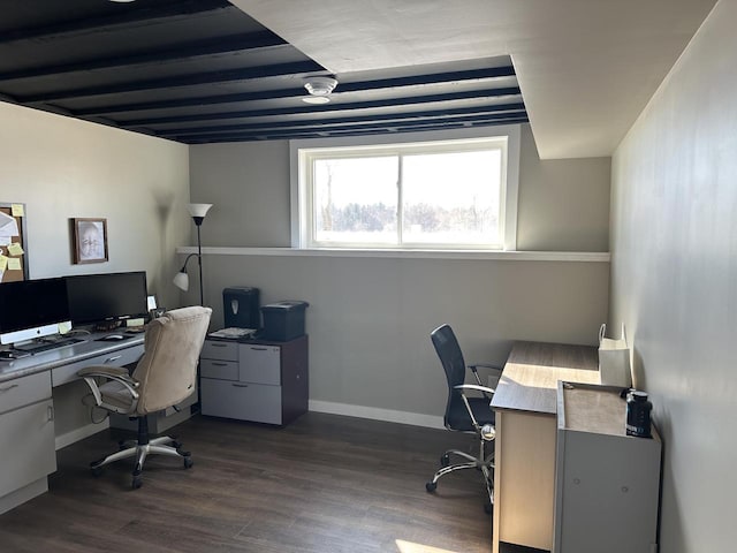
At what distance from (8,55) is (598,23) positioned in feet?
9.24

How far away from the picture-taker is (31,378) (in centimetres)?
290

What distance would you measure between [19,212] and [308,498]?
272 cm

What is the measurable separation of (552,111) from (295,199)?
8.81 feet

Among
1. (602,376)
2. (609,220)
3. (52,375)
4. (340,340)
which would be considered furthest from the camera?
(340,340)

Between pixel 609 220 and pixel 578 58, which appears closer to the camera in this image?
pixel 578 58

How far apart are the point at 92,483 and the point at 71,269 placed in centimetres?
159

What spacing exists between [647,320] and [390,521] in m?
1.77

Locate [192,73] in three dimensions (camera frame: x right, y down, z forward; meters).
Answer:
(-1.00, -1.16, 2.78)

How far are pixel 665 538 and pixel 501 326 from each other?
2.25 m

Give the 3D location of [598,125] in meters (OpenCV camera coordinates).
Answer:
(1.26, -0.83, 2.68)

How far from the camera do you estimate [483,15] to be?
1.36m

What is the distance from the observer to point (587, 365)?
10.5 ft

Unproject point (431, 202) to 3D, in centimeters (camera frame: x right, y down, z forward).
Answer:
(55, -65, 425)

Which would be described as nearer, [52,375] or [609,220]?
[52,375]

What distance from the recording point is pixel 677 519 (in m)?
1.55

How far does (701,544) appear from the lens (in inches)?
49.7

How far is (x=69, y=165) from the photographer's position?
3.68 meters

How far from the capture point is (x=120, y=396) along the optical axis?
3238 mm

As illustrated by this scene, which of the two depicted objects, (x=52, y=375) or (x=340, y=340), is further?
(x=340, y=340)

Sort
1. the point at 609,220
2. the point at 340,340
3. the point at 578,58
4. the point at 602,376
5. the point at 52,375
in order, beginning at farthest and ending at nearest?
the point at 340,340 → the point at 609,220 → the point at 52,375 → the point at 602,376 → the point at 578,58

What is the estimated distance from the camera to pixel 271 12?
132 cm

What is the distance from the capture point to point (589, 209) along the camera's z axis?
3.75 metres
